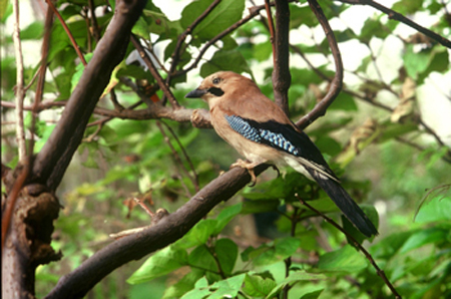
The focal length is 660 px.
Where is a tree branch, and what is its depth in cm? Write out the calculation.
Location: (155, 72)
Endpoints: (131, 35), (177, 108)
Apparent size = √((177 − 131)² + (108 − 35)²) = 86 px
Physical size ≈ 11.6 cm
Depth = focal length × physical size / apparent size = 660 × 11.6 / 86 = 89.0 cm
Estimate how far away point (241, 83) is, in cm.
95.9
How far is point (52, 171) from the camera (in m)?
0.66
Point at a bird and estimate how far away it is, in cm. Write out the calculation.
Location: (270, 137)
Endpoints: (203, 79), (376, 230)
Apparent size = √((376 − 203)² + (230 − 79)²) = 230 px
Physical size ≈ 31.5 cm
Depth = focal length × physical size / apparent size = 660 × 31.5 / 230 = 90.4 cm
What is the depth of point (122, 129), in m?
1.25
